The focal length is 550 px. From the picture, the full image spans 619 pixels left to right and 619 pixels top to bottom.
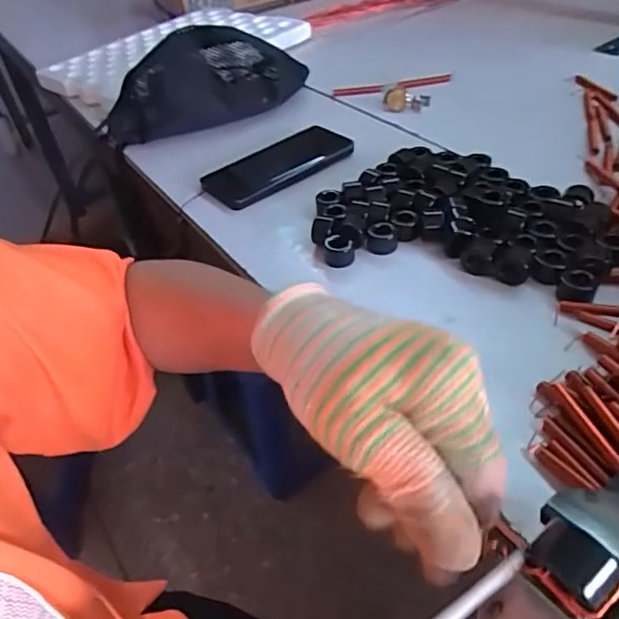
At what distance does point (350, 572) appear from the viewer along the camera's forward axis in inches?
39.71

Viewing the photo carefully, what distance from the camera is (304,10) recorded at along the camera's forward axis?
1170 mm

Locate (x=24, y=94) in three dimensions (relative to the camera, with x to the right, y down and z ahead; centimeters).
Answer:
(-104.2, -78.7, 199.3)

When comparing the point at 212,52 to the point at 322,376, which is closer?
the point at 322,376

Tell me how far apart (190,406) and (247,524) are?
33.1 cm

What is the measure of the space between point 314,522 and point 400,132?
0.744 metres

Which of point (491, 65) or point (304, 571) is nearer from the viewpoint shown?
point (491, 65)

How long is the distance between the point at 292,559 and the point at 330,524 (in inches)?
3.81

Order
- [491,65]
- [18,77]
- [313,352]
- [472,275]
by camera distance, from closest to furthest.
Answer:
1. [313,352]
2. [472,275]
3. [491,65]
4. [18,77]

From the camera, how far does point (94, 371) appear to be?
327 millimetres

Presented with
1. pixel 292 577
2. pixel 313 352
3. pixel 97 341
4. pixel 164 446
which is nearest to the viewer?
pixel 313 352

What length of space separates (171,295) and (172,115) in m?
0.449

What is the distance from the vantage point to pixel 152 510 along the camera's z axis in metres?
1.124

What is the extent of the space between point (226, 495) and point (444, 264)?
84.6 cm

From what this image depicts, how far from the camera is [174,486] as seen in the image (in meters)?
1.158

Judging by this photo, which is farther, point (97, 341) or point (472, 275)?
point (472, 275)

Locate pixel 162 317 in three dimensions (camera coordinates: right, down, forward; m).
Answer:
(-0.094, 0.005, 0.351)

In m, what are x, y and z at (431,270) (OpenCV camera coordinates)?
(0.103, -0.033, 0.467)

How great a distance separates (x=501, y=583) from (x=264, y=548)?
0.939m

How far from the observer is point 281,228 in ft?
1.725

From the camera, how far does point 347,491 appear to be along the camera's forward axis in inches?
42.62

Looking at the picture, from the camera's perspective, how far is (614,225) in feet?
1.498

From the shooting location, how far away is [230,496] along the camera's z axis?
113.7 centimetres
